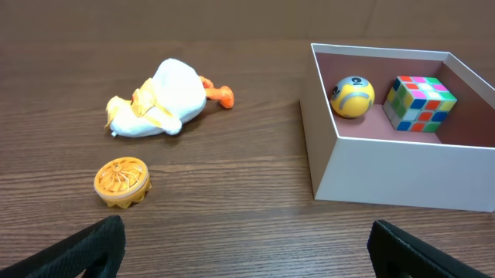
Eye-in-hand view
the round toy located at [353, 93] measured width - 6 centimetres
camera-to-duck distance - 30 centimetres
